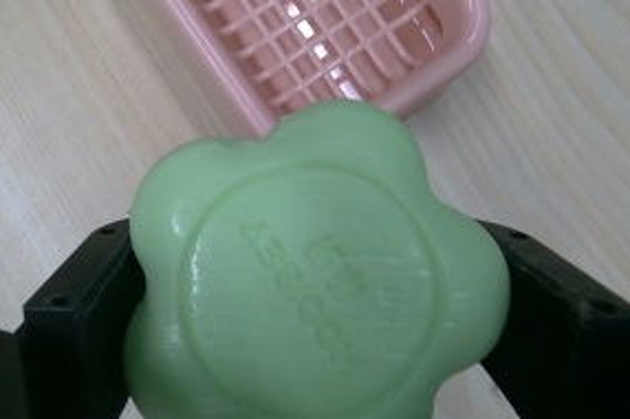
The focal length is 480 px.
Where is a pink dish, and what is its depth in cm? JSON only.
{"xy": [307, 25], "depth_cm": 16.5}
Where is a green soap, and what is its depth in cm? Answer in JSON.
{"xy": [324, 303], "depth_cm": 6.8}
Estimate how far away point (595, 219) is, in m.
0.176
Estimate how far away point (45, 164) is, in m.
0.172
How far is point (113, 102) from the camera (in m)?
0.174
